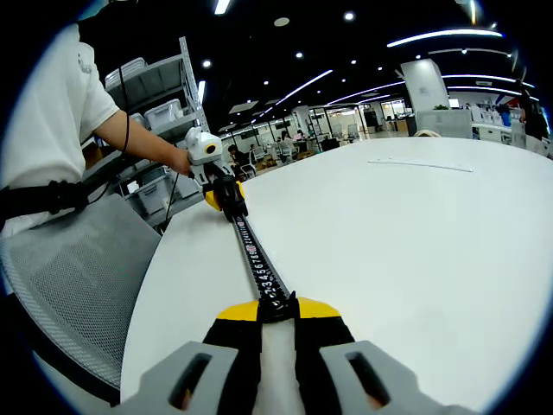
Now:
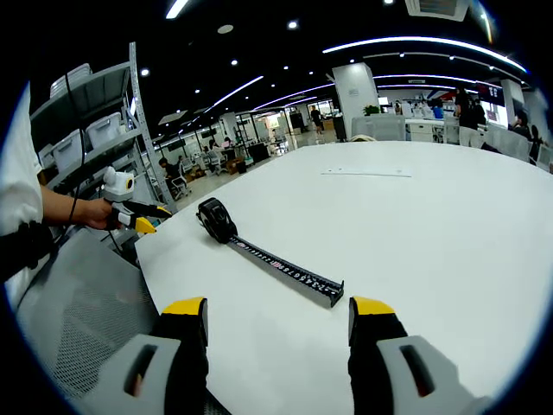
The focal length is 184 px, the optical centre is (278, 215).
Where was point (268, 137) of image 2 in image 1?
[341, 133]
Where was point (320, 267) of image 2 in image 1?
[295, 267]
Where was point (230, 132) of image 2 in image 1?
[303, 125]
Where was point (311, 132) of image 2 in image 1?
[385, 132]
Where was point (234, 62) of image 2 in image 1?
[299, 55]
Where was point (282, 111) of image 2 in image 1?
[357, 108]
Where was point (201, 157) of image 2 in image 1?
[273, 147]
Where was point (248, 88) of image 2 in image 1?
[319, 82]
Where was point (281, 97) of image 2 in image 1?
[353, 93]
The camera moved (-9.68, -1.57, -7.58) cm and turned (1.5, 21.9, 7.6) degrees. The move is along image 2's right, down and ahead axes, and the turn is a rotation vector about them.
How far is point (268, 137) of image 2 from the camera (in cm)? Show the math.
Match in image 1: (341, 133)
Lens distortion: too large to triangulate
Depth ≈ 526.0 cm
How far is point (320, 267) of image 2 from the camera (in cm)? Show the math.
Match in image 1: (295, 267)
Lens distortion: small
With the camera's turn undone = (295, 267) rotated by (-1.5, -21.9, -7.6) degrees = (231, 276)
Shift in x = 231 − 320 = -89 px
Pixels from centre = 231 − 278 = -47 px
Depth = (focal length × move right − pixels from centre × move ahead) ÷ shift = (184 × (-9.68) − (-47) × (-7.58)) ÷ (-89) = (-1781.12 − 356.26) ÷ (-89) = -2137.38 ÷ (-89) = 24.0 cm
